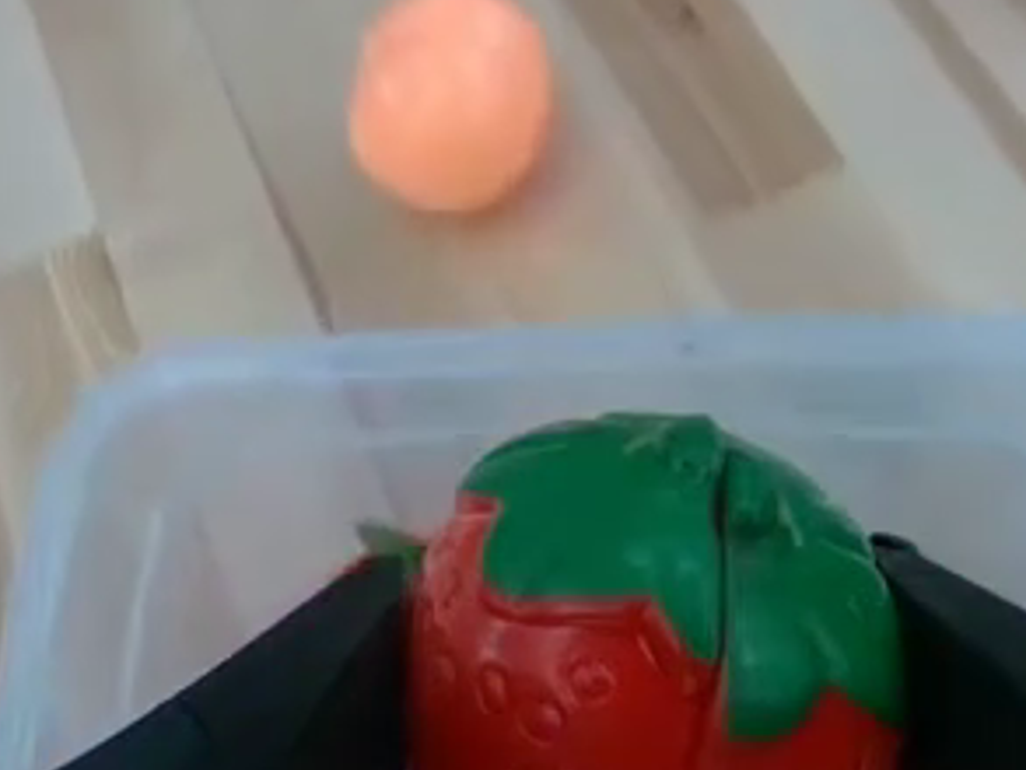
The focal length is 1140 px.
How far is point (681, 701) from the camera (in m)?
0.079
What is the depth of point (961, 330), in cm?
16.8
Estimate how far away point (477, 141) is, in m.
0.251
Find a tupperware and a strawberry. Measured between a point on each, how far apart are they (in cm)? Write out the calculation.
Tupperware: pixel (232, 463), depth: about 20.1 cm
Strawberry: pixel (656, 663), depth: about 8.0 cm
Difference across the image: about 6.1 cm
Depth difference = 20.1 - 8.0 = 12.1 cm
Total distance = sqrt(difference across the image^2 + depth difference^2) = sqrt(6.1^2 + 12.1^2) = 13.6 cm
